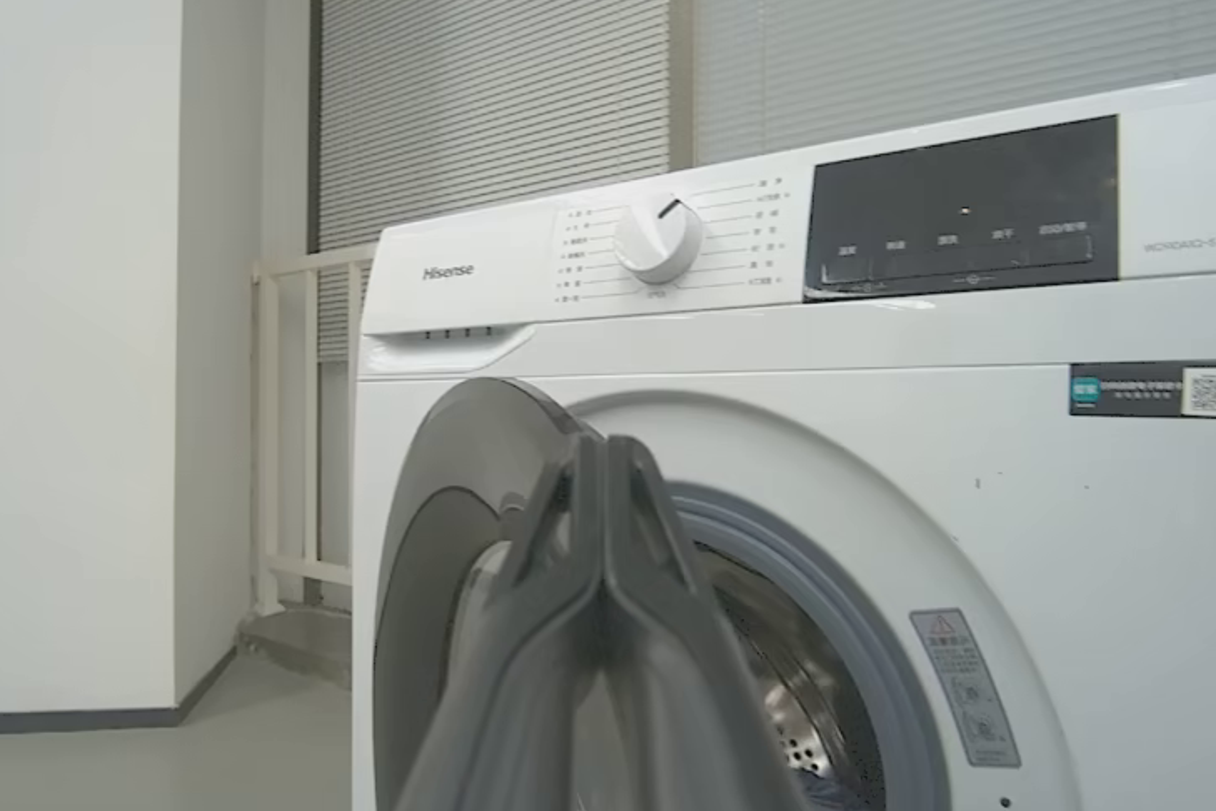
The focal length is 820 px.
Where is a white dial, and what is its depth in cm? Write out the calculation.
Location: (663, 227)
Endpoints: (629, 270), (686, 205)
Apparent size = √((686 - 629)² + (270 - 205)²) = 86 px
Real size ≈ 5.2 cm
Depth = focal length · real size / apparent size = 820 · 5.2 / 86 = 49.6 cm
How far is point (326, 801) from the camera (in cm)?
122.7
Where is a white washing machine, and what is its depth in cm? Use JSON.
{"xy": [906, 327], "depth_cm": 40.3}
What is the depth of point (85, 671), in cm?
148.5
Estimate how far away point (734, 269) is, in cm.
46.4
